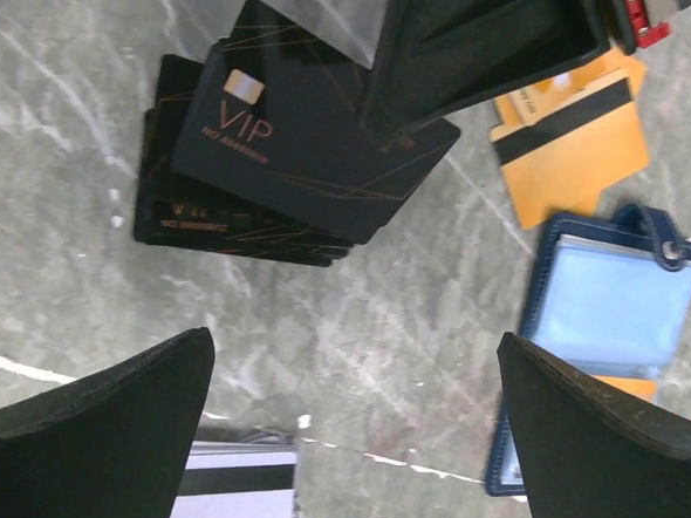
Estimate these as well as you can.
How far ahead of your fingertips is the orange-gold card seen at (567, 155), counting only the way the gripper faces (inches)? 5.3 inches along the approach axis.
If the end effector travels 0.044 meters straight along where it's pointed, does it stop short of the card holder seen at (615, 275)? yes
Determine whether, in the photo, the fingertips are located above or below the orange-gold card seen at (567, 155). The fingertips appear below the orange-gold card seen at (567, 155) in the photo.
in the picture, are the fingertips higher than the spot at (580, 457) Yes.
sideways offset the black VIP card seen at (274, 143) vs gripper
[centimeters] Should be 3.1 centimeters to the left.
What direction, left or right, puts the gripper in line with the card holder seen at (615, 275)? Hmm, right.
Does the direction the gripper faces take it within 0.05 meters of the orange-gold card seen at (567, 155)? no
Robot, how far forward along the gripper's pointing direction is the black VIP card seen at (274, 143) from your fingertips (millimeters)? About 75 millimeters along the axis.
